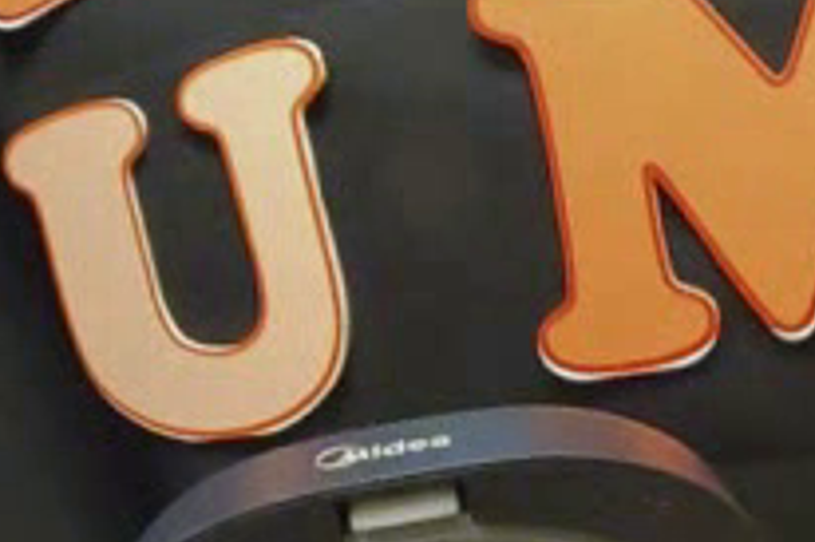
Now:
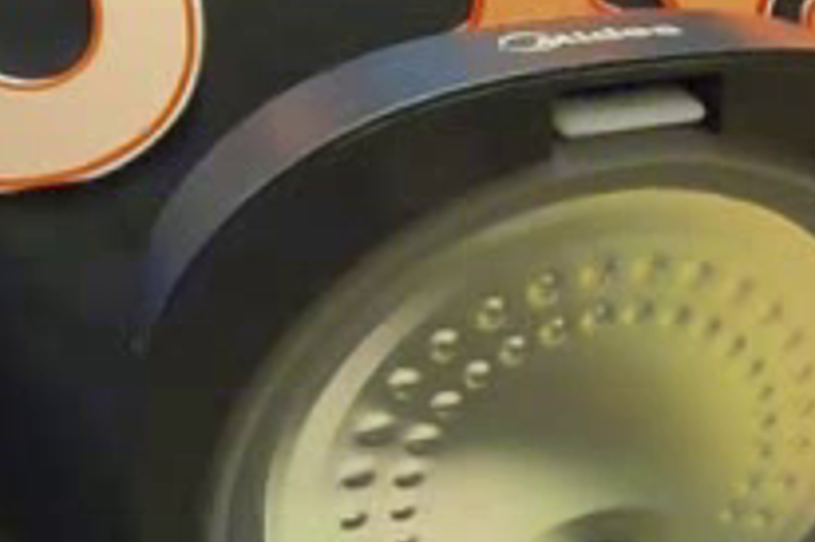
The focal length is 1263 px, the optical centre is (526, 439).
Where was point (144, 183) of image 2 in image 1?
[314, 433]
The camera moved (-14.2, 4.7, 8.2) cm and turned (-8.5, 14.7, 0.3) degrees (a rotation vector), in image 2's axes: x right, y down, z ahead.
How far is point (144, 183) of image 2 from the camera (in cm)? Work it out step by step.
Match in image 1: (314, 433)
Lens distortion: too large to triangulate
Depth ≈ 75.3 cm
